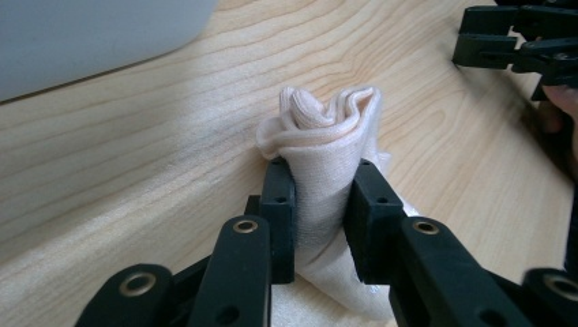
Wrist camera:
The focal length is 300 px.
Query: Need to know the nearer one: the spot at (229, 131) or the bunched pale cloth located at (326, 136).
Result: bunched pale cloth located at (326, 136)
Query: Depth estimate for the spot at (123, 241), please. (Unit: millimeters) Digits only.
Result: 89
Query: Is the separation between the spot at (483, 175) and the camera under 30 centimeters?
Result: yes
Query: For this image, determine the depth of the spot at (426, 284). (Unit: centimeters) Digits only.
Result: 5.5
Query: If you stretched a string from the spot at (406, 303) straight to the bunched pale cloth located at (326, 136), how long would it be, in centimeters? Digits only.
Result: 4.7
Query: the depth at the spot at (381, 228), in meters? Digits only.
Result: 0.074
